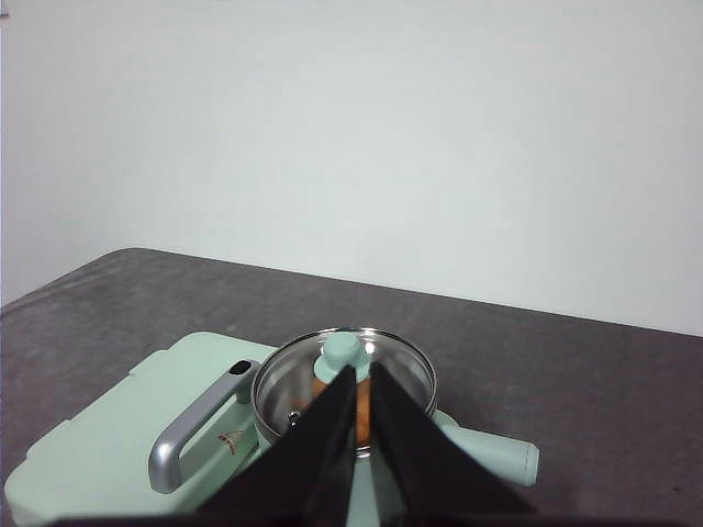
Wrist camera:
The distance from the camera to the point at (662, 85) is 58 centimetres.
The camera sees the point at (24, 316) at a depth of 84 centimetres.
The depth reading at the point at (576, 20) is 59 centimetres.
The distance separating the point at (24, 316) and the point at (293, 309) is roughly 46 centimetres.
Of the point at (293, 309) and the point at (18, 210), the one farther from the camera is the point at (18, 210).
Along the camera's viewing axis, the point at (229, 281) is 91 centimetres out.
